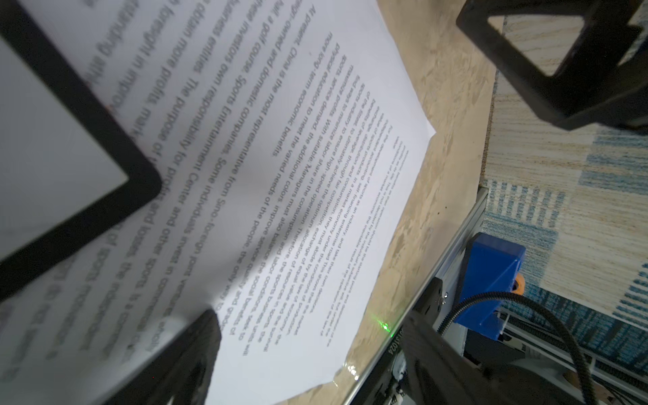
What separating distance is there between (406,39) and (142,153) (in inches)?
5.54

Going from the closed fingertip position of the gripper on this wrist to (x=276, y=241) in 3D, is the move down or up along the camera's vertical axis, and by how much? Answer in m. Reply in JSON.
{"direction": "up", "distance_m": 0.033}

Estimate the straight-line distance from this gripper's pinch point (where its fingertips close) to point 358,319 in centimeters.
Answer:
9.0

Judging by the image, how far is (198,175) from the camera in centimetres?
7.6

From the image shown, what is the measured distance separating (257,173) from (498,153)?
43.2cm

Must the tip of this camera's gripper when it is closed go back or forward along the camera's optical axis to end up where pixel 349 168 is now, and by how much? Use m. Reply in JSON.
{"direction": "forward", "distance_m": 0.026}

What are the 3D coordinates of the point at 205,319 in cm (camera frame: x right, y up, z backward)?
(-4.2, -4.4, -8.6)

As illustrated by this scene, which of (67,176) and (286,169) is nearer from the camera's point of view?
(67,176)

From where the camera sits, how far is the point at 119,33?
5.6cm

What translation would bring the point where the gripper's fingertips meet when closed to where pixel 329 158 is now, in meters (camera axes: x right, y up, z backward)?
(0.008, 0.068, -0.015)

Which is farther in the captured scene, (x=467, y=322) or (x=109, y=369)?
(x=467, y=322)

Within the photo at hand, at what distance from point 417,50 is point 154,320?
182mm

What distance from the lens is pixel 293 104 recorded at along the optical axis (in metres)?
0.094

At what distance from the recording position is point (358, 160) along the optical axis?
0.124 meters

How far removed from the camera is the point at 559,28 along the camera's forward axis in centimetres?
26.6

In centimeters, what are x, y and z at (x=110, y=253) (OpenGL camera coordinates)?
(-5.9, -1.5, -6.5)

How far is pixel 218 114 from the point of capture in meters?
0.076

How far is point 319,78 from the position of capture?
0.322ft

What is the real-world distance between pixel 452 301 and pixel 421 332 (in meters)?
0.385

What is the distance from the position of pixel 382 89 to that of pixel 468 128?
0.175m

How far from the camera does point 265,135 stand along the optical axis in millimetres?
90

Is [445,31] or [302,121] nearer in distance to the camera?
[302,121]

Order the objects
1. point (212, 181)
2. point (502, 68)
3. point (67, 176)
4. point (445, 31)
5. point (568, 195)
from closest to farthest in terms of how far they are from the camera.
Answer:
point (67, 176)
point (212, 181)
point (502, 68)
point (445, 31)
point (568, 195)

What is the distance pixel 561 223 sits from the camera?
353 millimetres

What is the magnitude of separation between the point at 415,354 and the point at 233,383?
0.271 feet

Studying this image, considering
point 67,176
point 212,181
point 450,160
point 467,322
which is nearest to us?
point 67,176

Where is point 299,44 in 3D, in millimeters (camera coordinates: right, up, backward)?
(-6, 56, -89)
